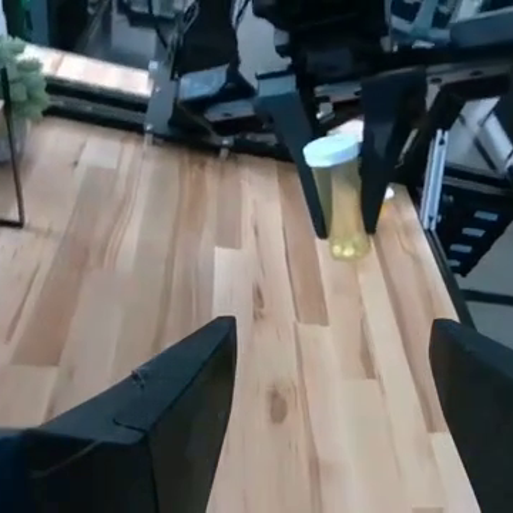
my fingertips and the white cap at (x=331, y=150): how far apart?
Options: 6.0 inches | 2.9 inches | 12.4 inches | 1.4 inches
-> 6.0 inches
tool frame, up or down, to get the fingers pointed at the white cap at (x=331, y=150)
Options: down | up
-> up
